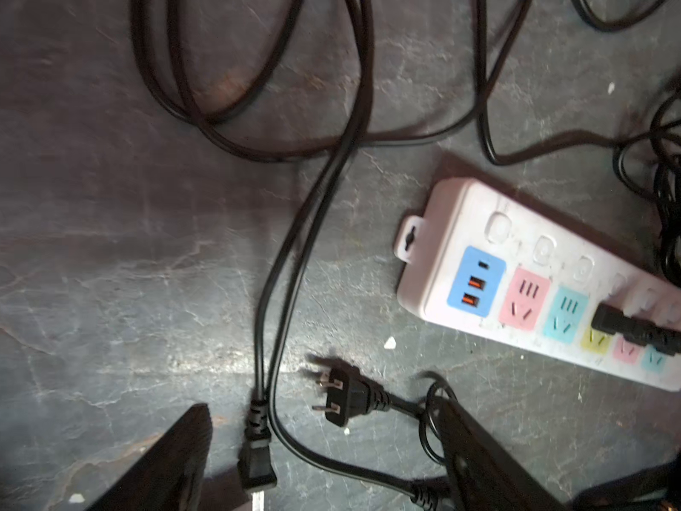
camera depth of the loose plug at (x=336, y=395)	173 millimeters.
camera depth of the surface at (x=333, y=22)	147 millimeters.
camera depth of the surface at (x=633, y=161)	247 millimeters.
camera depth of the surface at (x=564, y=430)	282 millimeters.
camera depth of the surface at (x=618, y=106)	229 millimeters.
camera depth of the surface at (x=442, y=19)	167 millimeters.
